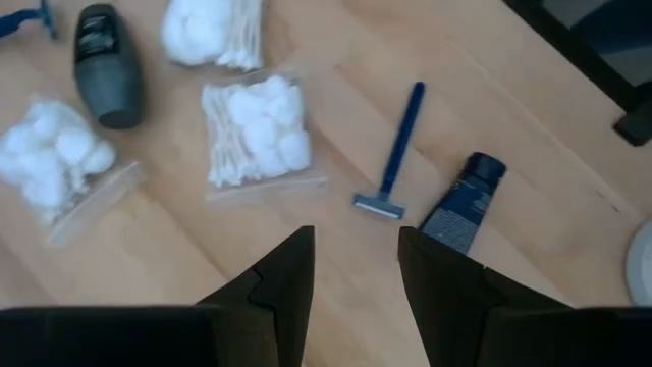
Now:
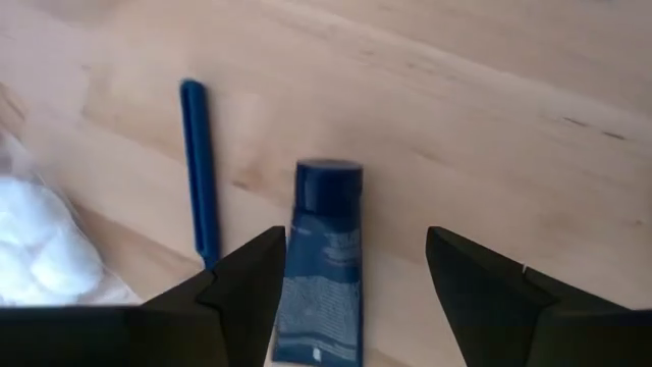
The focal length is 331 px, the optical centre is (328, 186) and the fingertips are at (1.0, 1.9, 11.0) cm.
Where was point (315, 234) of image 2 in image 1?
[476, 190]
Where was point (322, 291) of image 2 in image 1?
[455, 224]
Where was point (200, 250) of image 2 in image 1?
[386, 176]
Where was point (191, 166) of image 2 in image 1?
[401, 129]
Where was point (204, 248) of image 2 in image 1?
[389, 176]
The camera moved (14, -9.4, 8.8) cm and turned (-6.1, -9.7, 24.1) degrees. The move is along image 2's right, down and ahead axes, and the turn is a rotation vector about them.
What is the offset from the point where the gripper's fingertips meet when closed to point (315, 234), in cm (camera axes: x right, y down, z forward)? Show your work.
Same point in image 1: (476, 190)
Lens distortion: small
Corrected for the turn = (476, 190) rotated by (6.1, 9.7, -24.1) degrees = (530, 74)
Disparity in x = 530 - 315 = 215 px
Pixels from centre = 530 - 328 = 202 px
Depth = (focal length * move right - pixels from centre * move ahead) / disparity = (331 * 14 - 202 * 8.8) / 215 = (4634 - 1777.6) / 215 = 2856.4 / 215 = 13.3 cm
Right of the camera = (x - centre x) * depth / focal length = (315 - 328) * 13.3 / 331 = -0.5 cm
Down from the camera = (y - centre y) * depth / focal length = (234 - 186) * 13.3 / 331 = 1.9 cm
Offset = (right, down, depth) - fingertips = (-0.5, 1.9, 13.3) - (1.0, 1.9, 11.0) = (-1.5, 0.0, 2.3) cm
Between the fingers? no
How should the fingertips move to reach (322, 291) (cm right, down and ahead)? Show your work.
Same point in image 1: (455, 224)
Lens distortion: small
Corrected for the turn = (455, 224) rotated by (6.1, 9.7, -24.1) degrees = (521, 119)
Disparity in x = 521 - 322 = 199 px
Pixels from centre = 521 - 328 = 193 px
Depth = (focal length * move right - pixels from centre * move ahead) / disparity = (331 * 14 - 193 * 8.8) / 199 = (4634 - 1698.4) / 199 = 2935.6 / 199 = 14.8 cm
Right of the camera = (x - centre x) * depth / focal length = (322 - 328) * 14.8 / 331 = -0.3 cm
Down from the camera = (y - centre y) * depth / focal length = (291 - 186) * 14.8 / 331 = 4.7 cm
Offset = (right, down, depth) - fingertips = (-0.3, 4.7, 14.8) - (1.0, 1.9, 11.0) = (-1.3, 2.8, 3.8) cm
Between the fingers? no
